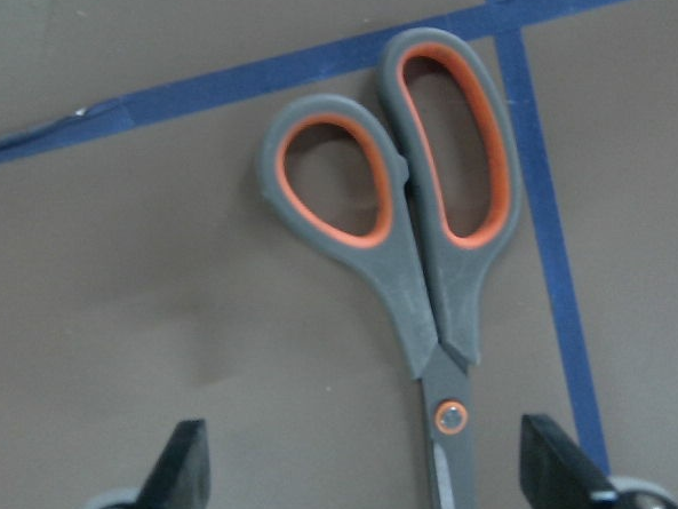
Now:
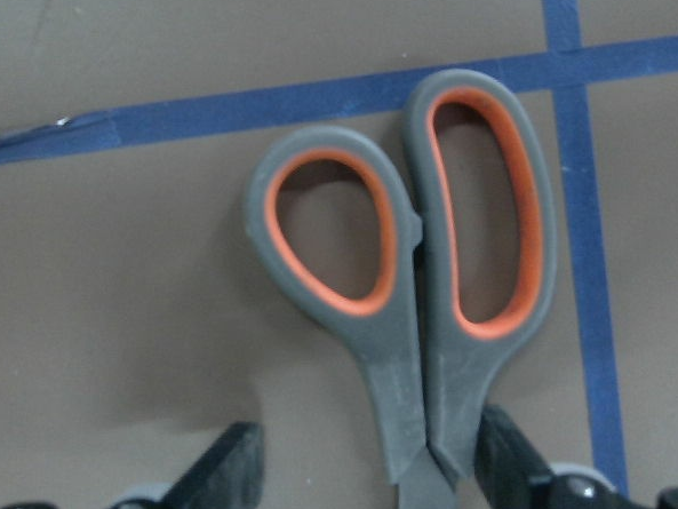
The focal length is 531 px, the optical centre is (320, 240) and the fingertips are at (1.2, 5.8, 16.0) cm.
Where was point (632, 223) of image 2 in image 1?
[570, 141]
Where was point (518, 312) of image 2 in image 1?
[496, 222]
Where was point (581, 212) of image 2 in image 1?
[527, 136]
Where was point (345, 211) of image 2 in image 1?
[341, 163]
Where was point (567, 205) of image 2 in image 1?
[515, 132]
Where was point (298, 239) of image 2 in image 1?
[306, 193]
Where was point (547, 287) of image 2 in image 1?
[515, 198]
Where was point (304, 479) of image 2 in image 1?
[324, 388]
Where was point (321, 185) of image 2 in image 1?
[318, 145]
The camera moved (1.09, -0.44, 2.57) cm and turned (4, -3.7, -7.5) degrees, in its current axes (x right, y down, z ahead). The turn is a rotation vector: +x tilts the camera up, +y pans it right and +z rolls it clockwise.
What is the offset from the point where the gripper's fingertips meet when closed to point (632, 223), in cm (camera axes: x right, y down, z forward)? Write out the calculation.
In image 1: (570, 141)
Lens distortion: small
Without the rotation = (570, 141) rotated by (-4, 3.7, 7.5) degrees = (620, 213)
Parallax in x = 620 − 632 = -12 px
Pixels from centre = 620 − 320 = 300 px
Depth = (focal length × move right − pixels from centre × move ahead) ÷ parallax = (531 × 1.09 − 300 × 2.57) ÷ (-12) = (578.79 − 771) ÷ (-12) = -192.21 ÷ (-12) = 16.0 cm
Right of the camera = (x − centre x) × depth ÷ focal length = (632 − 320) × 16.0 ÷ 531 = 9.4 cm
Down from the camera = (y − centre y) × depth ÷ focal length = (223 − 240) × 16.0 ÷ 531 = -0.5 cm
From the fingertips = (right, down, depth) − fingertips = (9.4, -0.5, 16.0) − (1.2, 5.8, 16.0) = (8.2, -6.3, 0.0) cm
Between the fingers? no
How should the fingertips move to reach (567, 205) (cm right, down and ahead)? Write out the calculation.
In image 1: (515, 132)
Lens distortion: small
Without the rotation = (515, 132) rotated by (-4, 3.7, 7.5) degrees = (563, 197)
Parallax in y = 197 − 205 = -8 px, too small to triangulate
Depth by eye ≈ 15.0 cm
Right of the camera = (x − centre x) × depth ÷ focal length = (567 − 320) × 15.0 ÷ 531 = 7.0 cm
Down from the camera = (y − centre y) × depth ÷ focal length = (205 − 240) × 15.0 ÷ 531 = -1.0 cm
From the fingertips = (right, down, depth) − fingertips = (7.0, -1.0, 15.0) − (1.2, 5.8, 16.0) = (5.8, -6.8, -1.0) cm
Between the fingers? no
